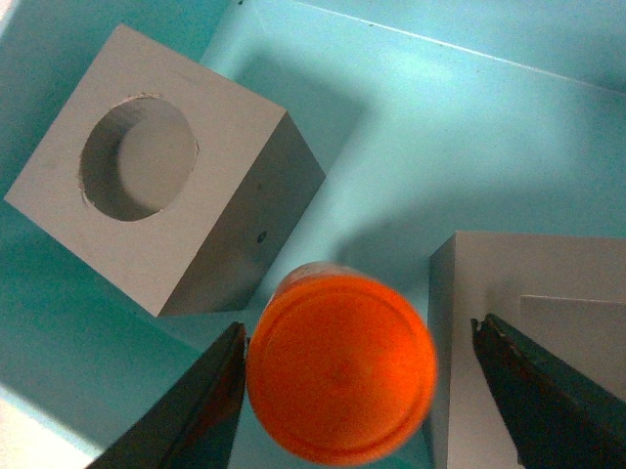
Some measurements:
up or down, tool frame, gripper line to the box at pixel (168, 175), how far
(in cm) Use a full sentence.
Relative to where the jaws point in the wrist view, the box at pixel (168, 175) is 1.3 centimeters up.

